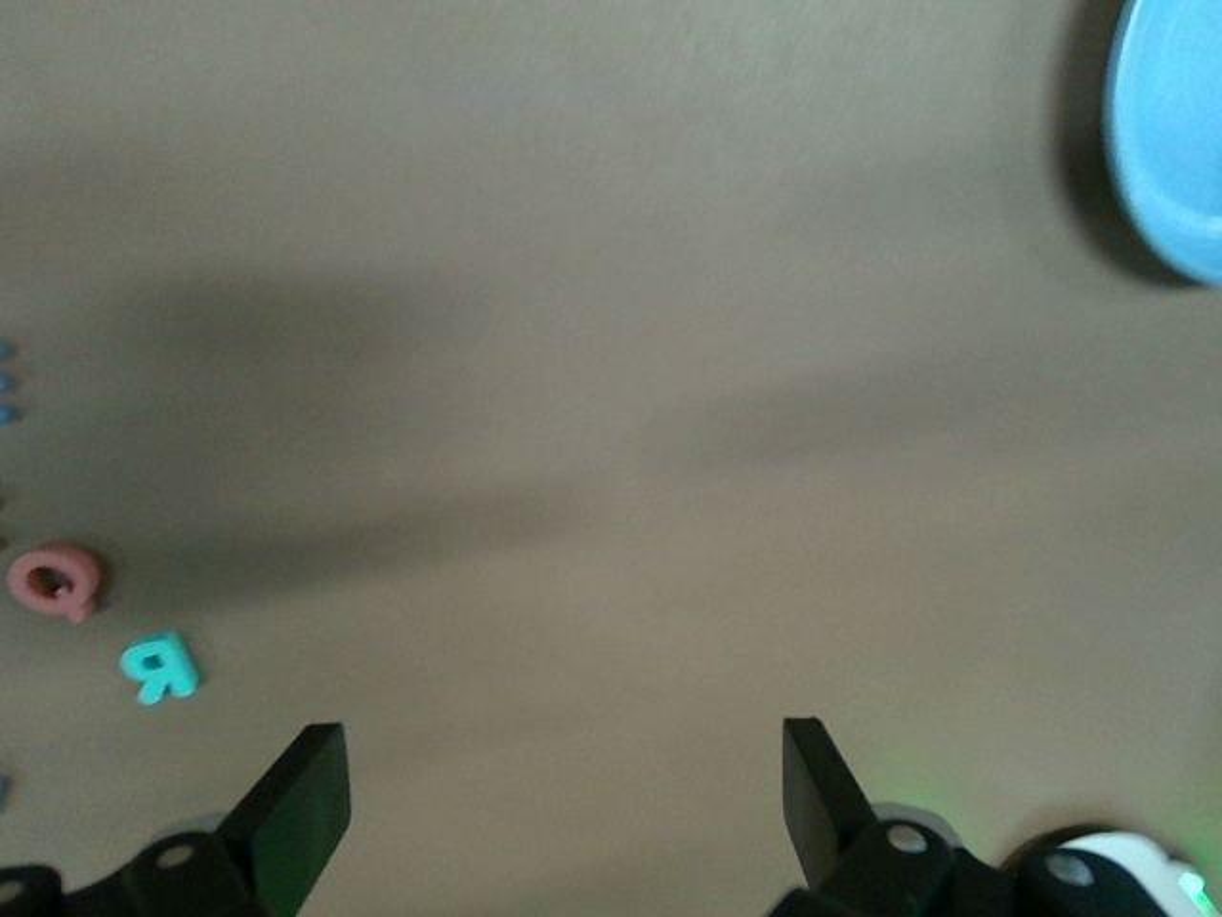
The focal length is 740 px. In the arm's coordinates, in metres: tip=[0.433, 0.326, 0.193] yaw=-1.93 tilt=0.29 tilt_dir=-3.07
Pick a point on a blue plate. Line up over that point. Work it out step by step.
Blue plate: at (1165, 71)
Where the gripper would land: (534, 435)
Offset right in the image ~ 0.282 m
Offset up in the image ~ 0.153 m
Image right, in the arm's axes = (cos(yaw), sin(yaw)) = (cos(-1.93), sin(-1.93)) = (-0.352, -0.936)
Image up, in the arm's axes = (-sin(yaw), cos(yaw)) = (0.936, -0.352)
Move = offset right * image right + offset up * image up = 0.282 * (-0.352, -0.936) + 0.153 * (0.936, -0.352) = (0.044, -0.318) m
Goal = tip + move = (0.433, 0.326) + (0.044, -0.318) = (0.477, 0.008) m
Length of the move = sqrt(0.044**2 + (-0.318)**2) = 0.321 m
Lined up before the move (within 0.02 m)? 0.321 >= 0.02, so no
